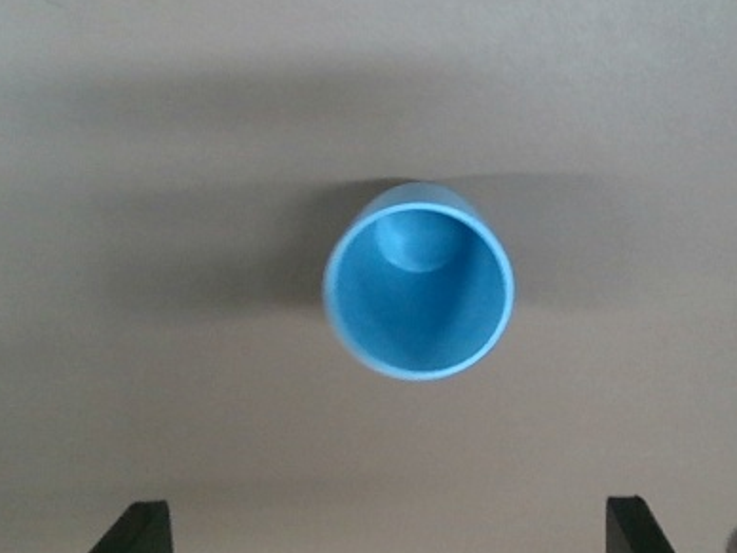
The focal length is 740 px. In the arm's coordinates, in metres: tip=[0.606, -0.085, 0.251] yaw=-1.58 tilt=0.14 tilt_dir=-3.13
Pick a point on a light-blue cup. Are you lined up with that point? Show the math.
Light-blue cup: at (420, 282)
Where the gripper would land: (414, 231)
Offset right in the picture: about 0.003 m
Offset up in the picture: about -0.027 m
Picture right, in the arm's axes = (cos(yaw), sin(yaw)) = (cos(-1.58), sin(-1.58)) = (-0.009, -1.000)
Picture up, in the arm's axes = (-sin(yaw), cos(yaw)) = (1.000, -0.009)
Move = offset right * picture right + offset up * picture up = 0.003 * (-0.009, -1.000) + (-0.027) * (1.000, -0.009) = (-0.027, -0.003) m
Target = tip + move = (0.606, -0.085) + (-0.027, -0.003) = (0.579, -0.088) m
Distance to move = sqrt((-0.027)^2 + (-0.003)^2) = 0.027 m
Lined up (within 0.02 m)? 0.027 >= 0.02, so no
